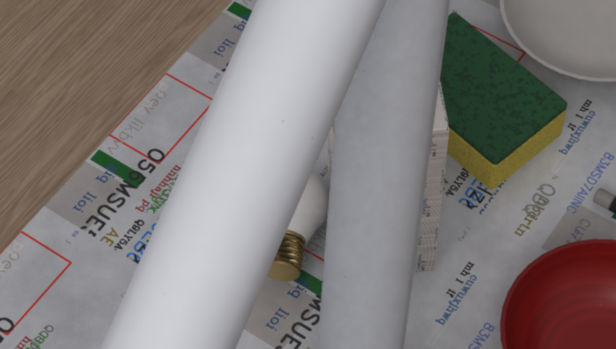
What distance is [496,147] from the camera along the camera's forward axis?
1092 mm

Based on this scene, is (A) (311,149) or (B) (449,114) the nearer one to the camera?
(A) (311,149)

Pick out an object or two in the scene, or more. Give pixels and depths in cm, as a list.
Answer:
- sponge (493, 106): 111.1 cm

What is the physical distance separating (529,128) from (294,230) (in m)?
0.182

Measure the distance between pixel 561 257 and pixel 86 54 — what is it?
52.81 inches

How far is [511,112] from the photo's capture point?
1108 mm

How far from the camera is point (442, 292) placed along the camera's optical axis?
1.073 m

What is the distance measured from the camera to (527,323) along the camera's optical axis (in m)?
1.042

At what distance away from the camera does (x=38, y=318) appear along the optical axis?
1.066 metres

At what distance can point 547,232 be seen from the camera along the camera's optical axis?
1.099 metres

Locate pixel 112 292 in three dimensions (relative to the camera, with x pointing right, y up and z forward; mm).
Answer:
(-133, -80, 1076)

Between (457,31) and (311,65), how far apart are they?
0.586m

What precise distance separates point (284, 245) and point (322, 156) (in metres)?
0.106

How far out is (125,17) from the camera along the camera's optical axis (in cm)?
231.5

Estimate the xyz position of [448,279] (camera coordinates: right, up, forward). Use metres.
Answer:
(0.096, -0.071, 1.079)

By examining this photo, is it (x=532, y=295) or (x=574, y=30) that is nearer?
(x=532, y=295)

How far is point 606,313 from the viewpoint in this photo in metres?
1.058

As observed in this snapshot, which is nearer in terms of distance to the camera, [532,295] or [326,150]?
[532,295]
